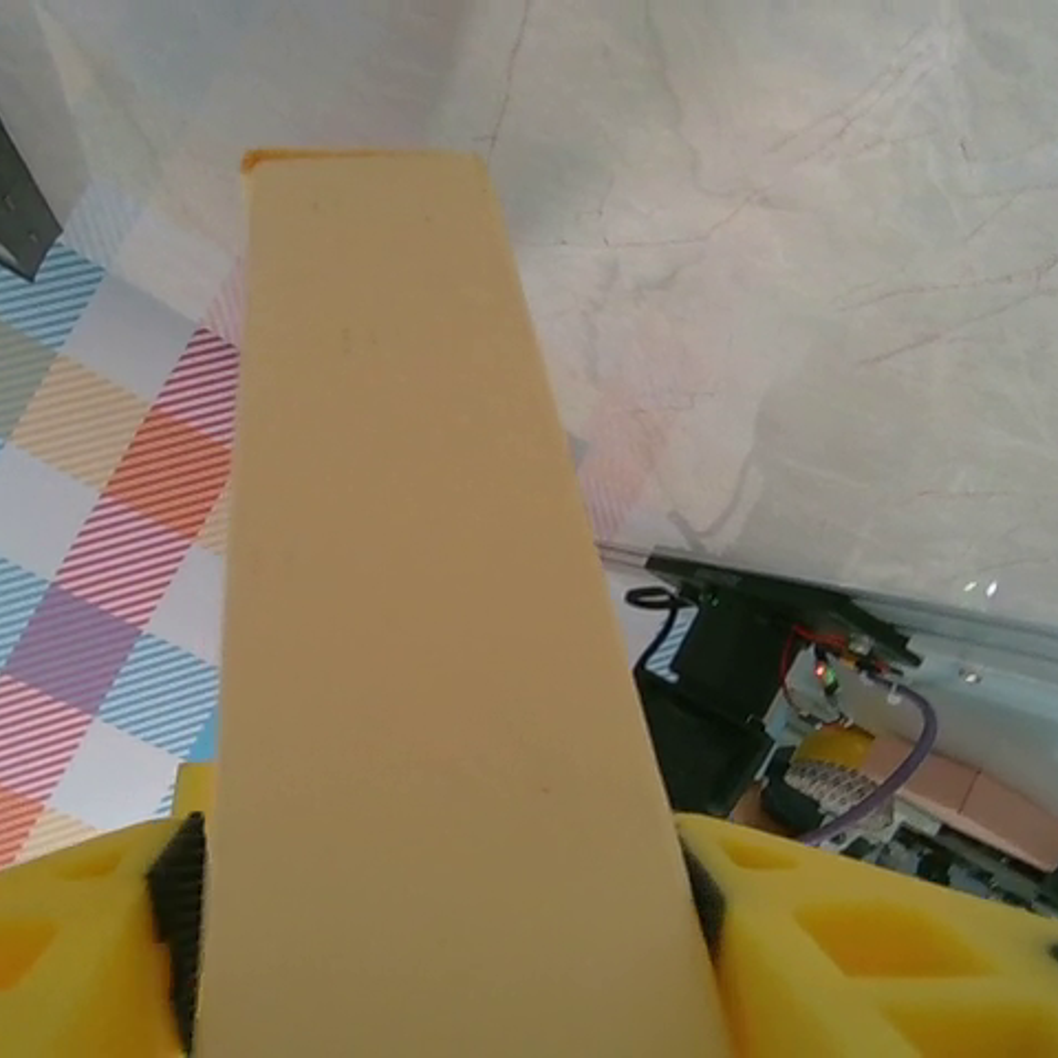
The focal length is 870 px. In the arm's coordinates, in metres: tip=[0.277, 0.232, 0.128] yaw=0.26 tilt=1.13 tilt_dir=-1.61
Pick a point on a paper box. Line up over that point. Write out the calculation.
Paper box: at (417, 616)
Spot straight below the gripper: (584, 577)
Offset right in the picture ~ -0.014 m
Offset up in the picture ~ 0.007 m (as if seen from straight overhead; perspective puts the point's pixel below the landing spot)
Picture right, in the arm's axes = (cos(yaw), sin(yaw)) = (cos(0.26), sin(0.26)) = (0.966, 0.257)
Picture up, in the arm's axes = (-sin(yaw), cos(yaw)) = (-0.257, 0.966)
Move = offset right * picture right + offset up * picture up = -0.014 * (0.966, 0.257) + 0.007 * (-0.257, 0.966) = (-0.015, 0.003) m
Goal = tip + move = (0.277, 0.232) + (-0.015, 0.003) = (0.262, 0.235) m
Length of the move = sqrt((-0.015)**2 + 0.003**2) = 0.015 m
Lined up to begin with (within 0.02 m)? 0.015 < 0.02, so yes
